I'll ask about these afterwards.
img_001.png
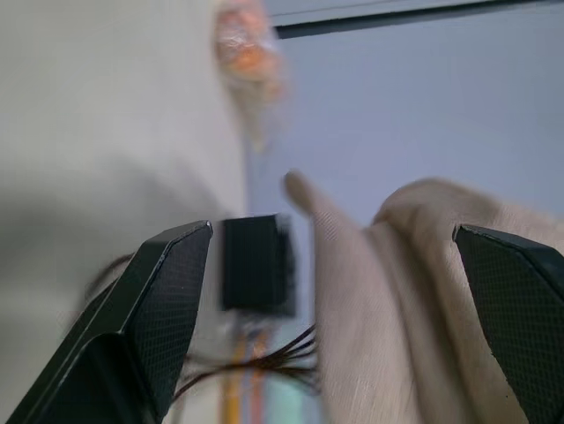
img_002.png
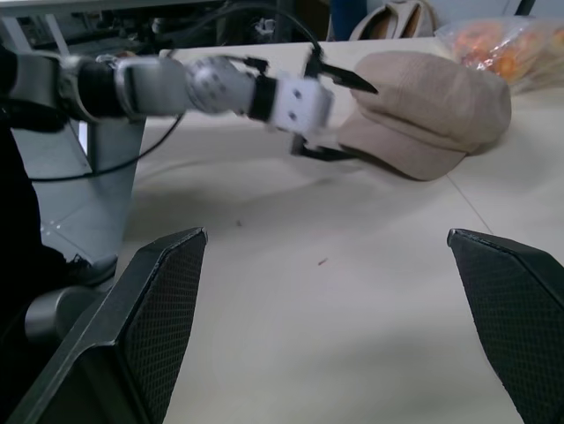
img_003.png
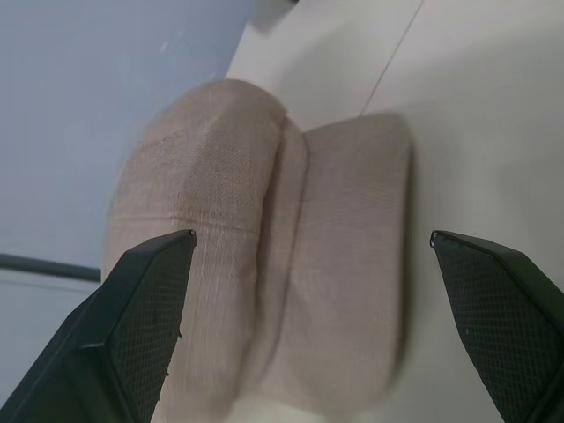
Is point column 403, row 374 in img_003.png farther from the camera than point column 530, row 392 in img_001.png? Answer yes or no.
Yes
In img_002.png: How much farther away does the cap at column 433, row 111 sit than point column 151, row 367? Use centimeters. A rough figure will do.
35 cm
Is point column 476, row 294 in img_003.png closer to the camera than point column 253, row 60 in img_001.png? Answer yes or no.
Yes
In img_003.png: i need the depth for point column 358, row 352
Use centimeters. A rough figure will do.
17 cm
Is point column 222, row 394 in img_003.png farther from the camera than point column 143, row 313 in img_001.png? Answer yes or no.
Yes
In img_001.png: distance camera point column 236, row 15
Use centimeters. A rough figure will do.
49 cm
